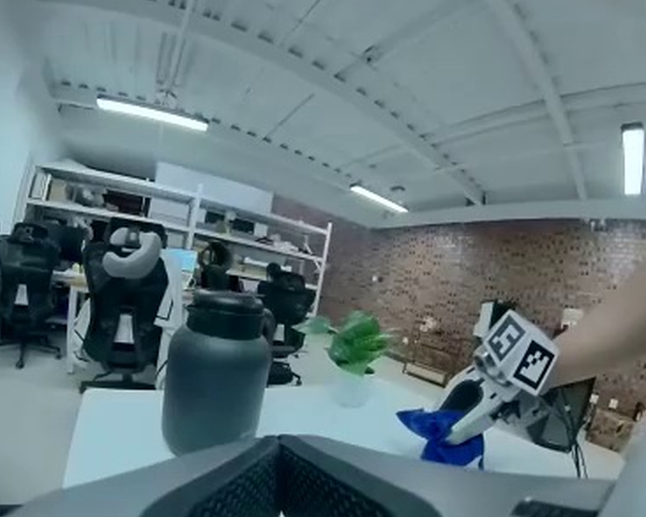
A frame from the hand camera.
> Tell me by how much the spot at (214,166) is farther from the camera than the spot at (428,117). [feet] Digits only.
2.9
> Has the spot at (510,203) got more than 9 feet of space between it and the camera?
Yes.
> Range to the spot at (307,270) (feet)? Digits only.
15.8
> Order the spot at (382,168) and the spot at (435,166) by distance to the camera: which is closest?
spot at (435,166)
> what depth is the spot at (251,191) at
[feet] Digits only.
14.6
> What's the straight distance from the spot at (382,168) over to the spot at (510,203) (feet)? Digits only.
6.6
